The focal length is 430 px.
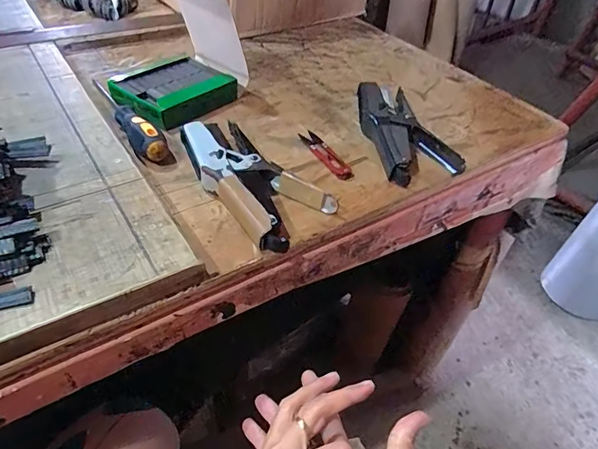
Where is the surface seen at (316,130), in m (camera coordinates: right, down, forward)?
(0.022, -0.121, 0.557)

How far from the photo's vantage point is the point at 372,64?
2.378ft

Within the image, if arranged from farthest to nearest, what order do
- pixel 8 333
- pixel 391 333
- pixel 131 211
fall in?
pixel 391 333 → pixel 131 211 → pixel 8 333

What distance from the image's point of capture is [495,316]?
138.1 centimetres

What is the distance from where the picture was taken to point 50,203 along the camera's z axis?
0.381 m

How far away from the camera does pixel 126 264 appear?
1.097ft

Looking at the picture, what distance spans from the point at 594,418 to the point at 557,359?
16.9 centimetres

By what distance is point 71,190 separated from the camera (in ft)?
1.306

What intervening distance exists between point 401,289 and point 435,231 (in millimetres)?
365

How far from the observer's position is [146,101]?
0.522m

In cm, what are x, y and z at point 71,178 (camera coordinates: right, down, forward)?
(-22.0, -4.4, 41.0)

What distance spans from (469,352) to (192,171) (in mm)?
1104

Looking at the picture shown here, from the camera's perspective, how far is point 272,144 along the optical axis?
0.526 meters

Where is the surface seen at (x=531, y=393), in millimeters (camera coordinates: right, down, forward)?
(629, 456, 1197)

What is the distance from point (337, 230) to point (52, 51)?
1.701 ft

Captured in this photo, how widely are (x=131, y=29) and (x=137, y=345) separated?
0.600 metres

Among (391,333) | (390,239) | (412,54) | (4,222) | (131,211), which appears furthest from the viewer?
(391,333)

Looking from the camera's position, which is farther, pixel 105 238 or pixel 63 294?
pixel 105 238

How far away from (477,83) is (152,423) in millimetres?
658

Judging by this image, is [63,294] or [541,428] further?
[541,428]

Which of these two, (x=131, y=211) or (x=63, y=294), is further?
(x=131, y=211)

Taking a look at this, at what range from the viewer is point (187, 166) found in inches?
18.66

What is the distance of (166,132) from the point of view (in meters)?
0.516
